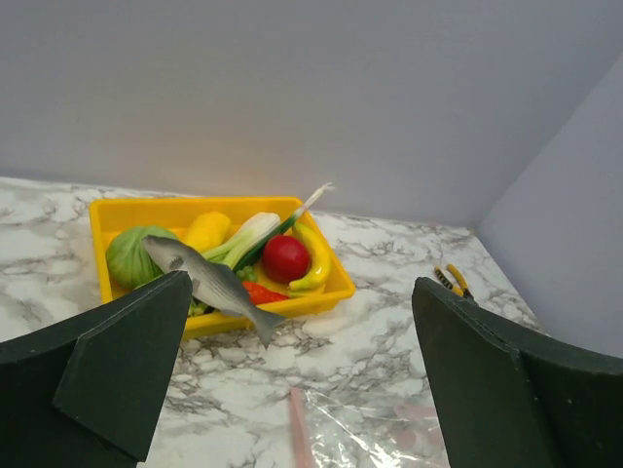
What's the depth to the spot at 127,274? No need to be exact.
0.50 meters.
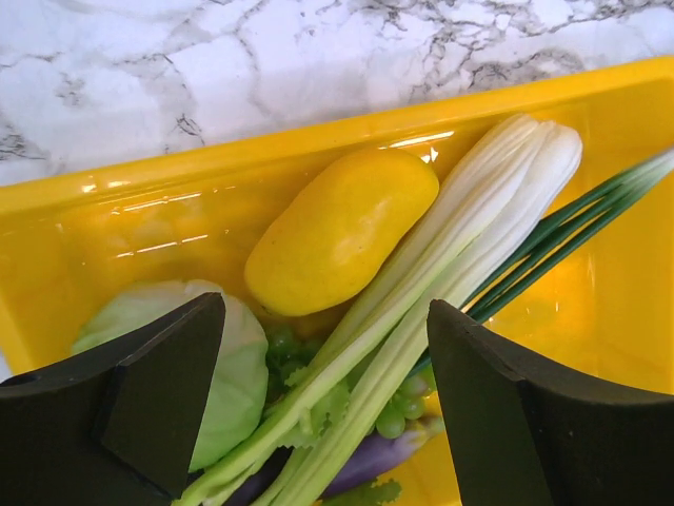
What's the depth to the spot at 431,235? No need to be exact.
0.23 meters.
